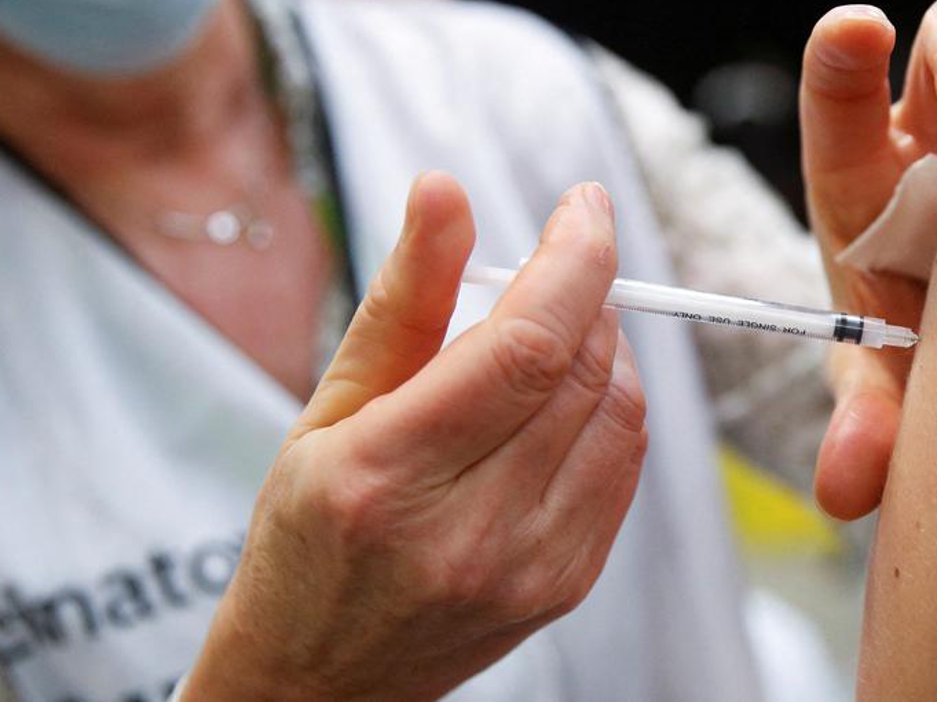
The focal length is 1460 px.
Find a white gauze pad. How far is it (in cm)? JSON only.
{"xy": [908, 222], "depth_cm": 34.3}
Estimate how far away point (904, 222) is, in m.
0.343
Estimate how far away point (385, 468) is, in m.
0.299
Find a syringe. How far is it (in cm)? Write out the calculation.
Pixel: (734, 310)
Edge pixels: (465, 273), (915, 339)
Size in pixels = sqrt((915 - 465)^2 + (339 - 273)^2) = 455 px
True size: about 10.6 cm
Distance from the camera = focal length * true size / size in pixels = 1460 * 10.6 / 455 = 34.0 cm
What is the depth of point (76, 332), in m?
0.473
